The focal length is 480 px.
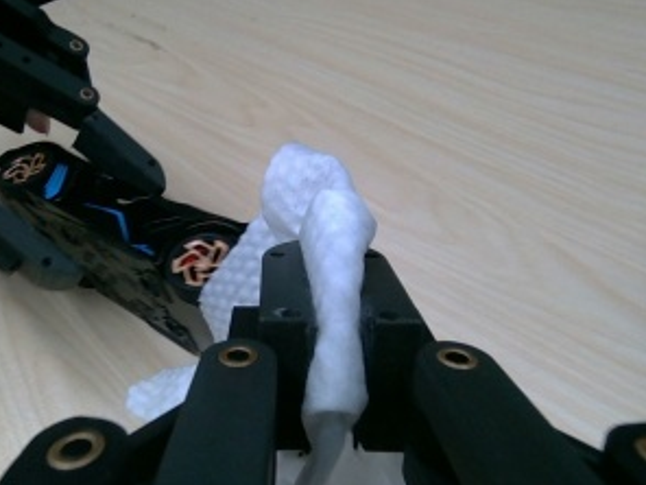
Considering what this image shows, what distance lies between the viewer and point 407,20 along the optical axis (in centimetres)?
38.1

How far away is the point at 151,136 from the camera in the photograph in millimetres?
290

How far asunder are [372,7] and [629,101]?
8.31 inches

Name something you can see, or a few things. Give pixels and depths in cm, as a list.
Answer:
- white wet wipe (330, 278): 8.9 cm

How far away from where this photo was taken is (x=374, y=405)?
0.257 feet

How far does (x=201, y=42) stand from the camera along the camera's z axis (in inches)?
14.91

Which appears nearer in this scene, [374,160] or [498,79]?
[374,160]

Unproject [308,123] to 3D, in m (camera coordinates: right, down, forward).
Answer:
(-0.009, -0.073, 0.290)

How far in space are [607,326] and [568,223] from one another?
5.4 cm

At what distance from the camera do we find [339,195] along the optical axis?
10.0 cm

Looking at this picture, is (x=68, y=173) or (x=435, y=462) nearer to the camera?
(x=435, y=462)

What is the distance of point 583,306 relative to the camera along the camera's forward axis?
0.195 meters

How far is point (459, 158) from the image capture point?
0.260 meters

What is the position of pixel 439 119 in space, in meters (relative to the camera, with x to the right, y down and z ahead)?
(0.067, -0.072, 0.286)

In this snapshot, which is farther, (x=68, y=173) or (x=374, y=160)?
(x=374, y=160)

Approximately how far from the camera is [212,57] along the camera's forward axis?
360 millimetres

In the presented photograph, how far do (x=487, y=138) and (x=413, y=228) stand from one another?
8.2 cm

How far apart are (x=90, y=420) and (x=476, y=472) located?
0.045 meters
